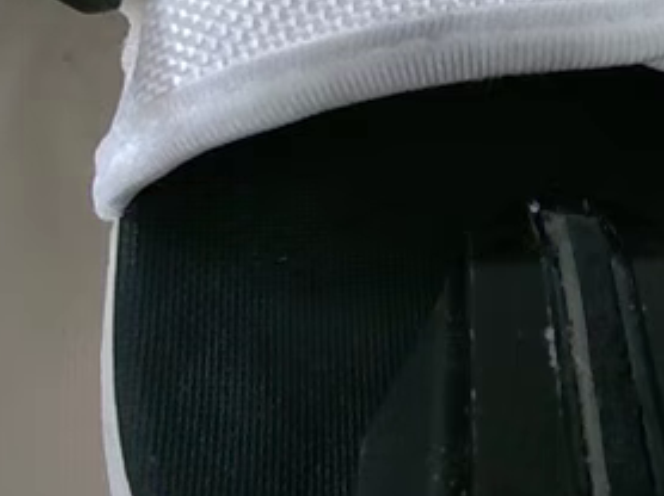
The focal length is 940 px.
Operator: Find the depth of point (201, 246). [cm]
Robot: 10.1 cm
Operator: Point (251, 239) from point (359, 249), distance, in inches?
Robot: 0.4 in
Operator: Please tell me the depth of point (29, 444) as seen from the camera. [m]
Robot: 0.115 m
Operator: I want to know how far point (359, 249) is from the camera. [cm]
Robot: 9.9 cm
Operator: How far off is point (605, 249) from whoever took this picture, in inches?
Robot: 3.0 in
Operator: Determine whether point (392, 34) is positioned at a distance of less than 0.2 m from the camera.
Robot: Yes
